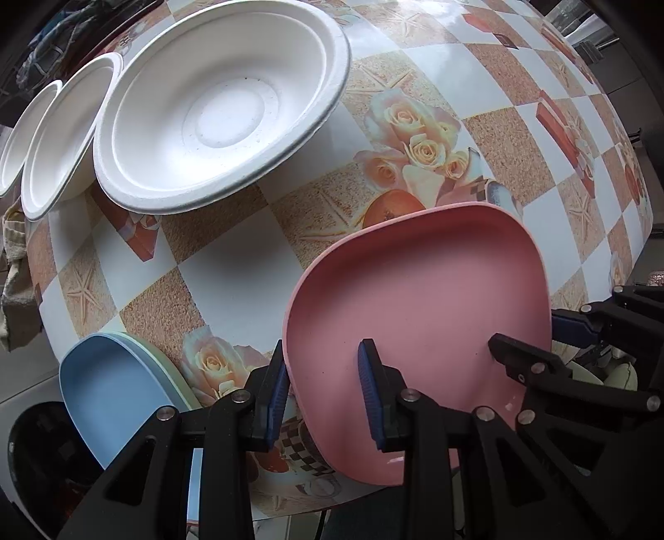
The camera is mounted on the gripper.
Tell me the distance from the viewpoint to the spot at [378, 497]. In cm, please. Round it. Just the number.

13

Checking: how far is the spot at [378, 497] from the spot at [509, 193] (cm)? Round it. Just the number.

22

I'd like to know which is nearer the camera: the spot at [386, 423] or the spot at [489, 182].

spot at [386, 423]

Of the spot at [240, 428] and the spot at [469, 110], which lies nearer to the camera?

spot at [240, 428]

Distance of the spot at [394, 175] relative to the spot at [240, 428] (cm)? Round it. Just the number.

13

Find out if the spot at [394, 175] is farther than 7cm from the camera
Yes or no?

Yes

Give me the range from the camera to the spot at [509, 193]. In cm, please. Round it. Just the number.

12

Compute the norm of the vector from the spot at [386, 423] to the spot at [469, 110]. In cm, please. Round it. Just the number.

17

